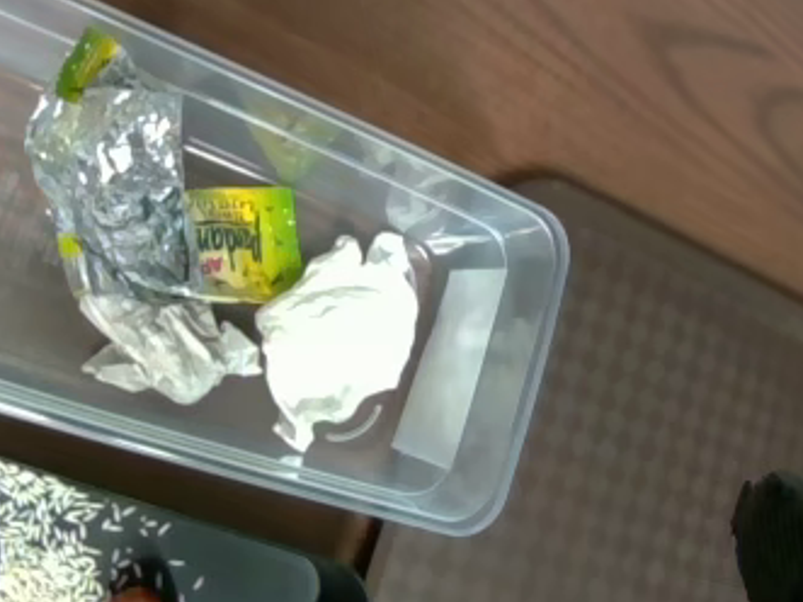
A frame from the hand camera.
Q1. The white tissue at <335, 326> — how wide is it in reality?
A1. 6.3 centimeters.

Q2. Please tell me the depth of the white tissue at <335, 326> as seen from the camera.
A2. 35.2 centimeters.

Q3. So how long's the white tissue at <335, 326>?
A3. 8.8 centimeters.

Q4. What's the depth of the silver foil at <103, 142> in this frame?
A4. 27.4 centimeters.

